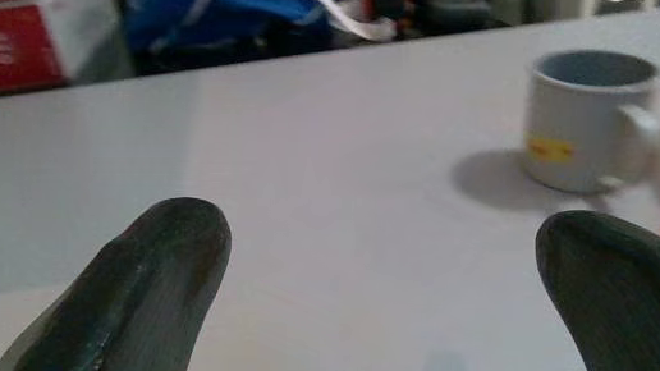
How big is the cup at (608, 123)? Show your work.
Physical span ≈ 8.2 cm
Edge pixels: (528, 117), (659, 127)
Apparent span = √((659 − 528)² + (127 − 117)²) = 131 px
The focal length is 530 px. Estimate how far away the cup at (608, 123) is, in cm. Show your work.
Depth = focal length × physical span ÷ apparent span = 530 × 8.2 ÷ 131 = 33.2 cm
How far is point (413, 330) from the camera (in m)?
0.267
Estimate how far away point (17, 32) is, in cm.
65.0
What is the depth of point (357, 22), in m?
0.764
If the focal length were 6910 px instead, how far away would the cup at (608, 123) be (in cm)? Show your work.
Depth = focal length × physical span ÷ apparent span = 6910 × 8.2 ÷ 131 = 432.5 cm
